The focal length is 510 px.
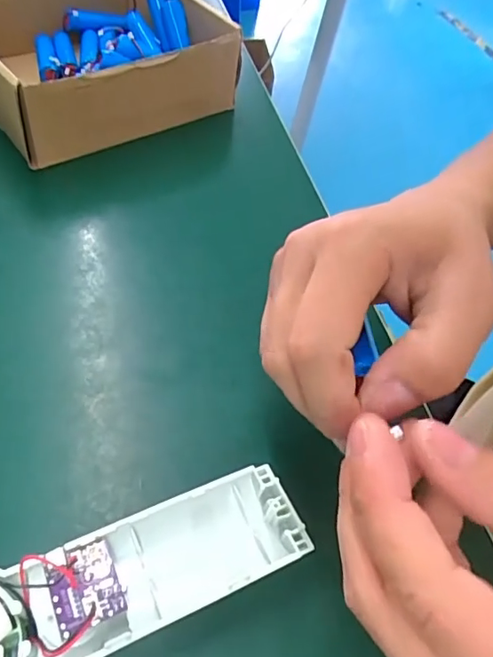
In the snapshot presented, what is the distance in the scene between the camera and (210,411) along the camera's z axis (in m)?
0.279

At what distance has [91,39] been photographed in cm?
52.0

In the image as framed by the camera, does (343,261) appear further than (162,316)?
No

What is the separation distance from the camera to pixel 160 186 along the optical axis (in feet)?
1.398

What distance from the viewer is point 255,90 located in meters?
0.516

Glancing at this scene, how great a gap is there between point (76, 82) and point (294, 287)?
26.3cm

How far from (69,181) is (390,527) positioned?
34.7 cm

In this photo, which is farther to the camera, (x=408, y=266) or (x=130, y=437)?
(x=130, y=437)

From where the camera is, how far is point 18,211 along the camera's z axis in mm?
356

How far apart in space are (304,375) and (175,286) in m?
0.180

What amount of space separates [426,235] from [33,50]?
496 millimetres

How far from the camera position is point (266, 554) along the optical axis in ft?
0.713

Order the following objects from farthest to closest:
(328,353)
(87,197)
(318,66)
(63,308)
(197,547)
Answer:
(318,66)
(87,197)
(63,308)
(197,547)
(328,353)

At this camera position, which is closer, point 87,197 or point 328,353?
point 328,353

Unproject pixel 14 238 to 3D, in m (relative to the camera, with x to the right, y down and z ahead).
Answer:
(-0.165, -0.064, 0.340)

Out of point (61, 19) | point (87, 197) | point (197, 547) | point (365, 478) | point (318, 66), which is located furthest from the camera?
point (318, 66)

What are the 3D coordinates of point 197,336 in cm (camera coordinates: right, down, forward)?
(-3.1, 0.5, 31.0)

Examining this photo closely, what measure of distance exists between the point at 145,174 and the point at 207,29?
0.173m

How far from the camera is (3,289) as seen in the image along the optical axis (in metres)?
0.309

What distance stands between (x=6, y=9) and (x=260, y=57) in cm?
137.5

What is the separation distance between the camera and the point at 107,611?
0.188 metres

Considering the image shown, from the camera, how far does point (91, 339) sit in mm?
295

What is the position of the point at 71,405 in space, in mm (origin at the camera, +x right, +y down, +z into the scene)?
(-95, 42, 266)
